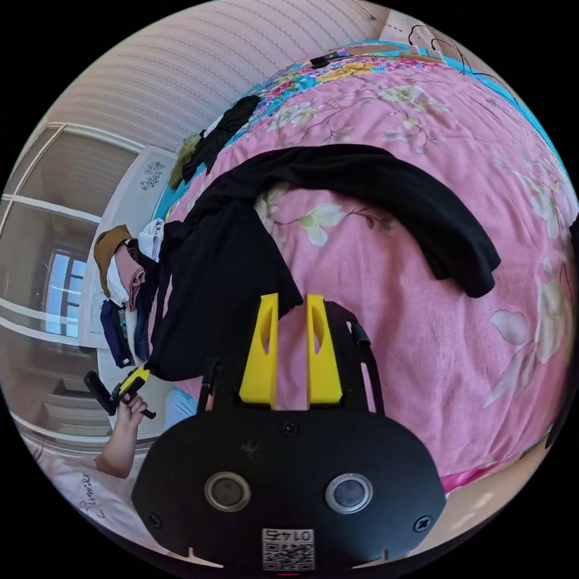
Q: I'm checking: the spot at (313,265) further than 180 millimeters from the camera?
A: Yes
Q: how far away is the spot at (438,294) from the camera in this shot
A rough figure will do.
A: About 157 millimeters from the camera.
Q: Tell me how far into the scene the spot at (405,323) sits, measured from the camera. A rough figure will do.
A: The spot at (405,323) sits about 179 millimeters away.
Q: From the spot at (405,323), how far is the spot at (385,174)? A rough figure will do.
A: Close to 203 millimeters.
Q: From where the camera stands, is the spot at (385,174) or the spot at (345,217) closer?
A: The spot at (385,174), it seems.
